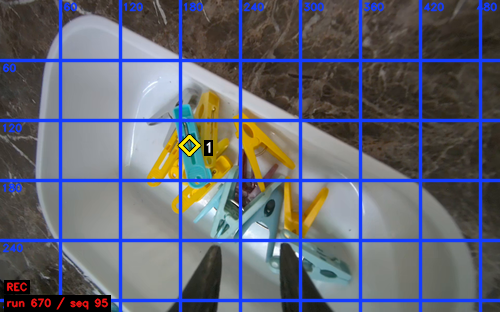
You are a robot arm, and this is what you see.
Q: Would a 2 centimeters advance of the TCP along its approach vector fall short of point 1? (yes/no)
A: Yes
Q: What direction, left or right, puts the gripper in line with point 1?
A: Left
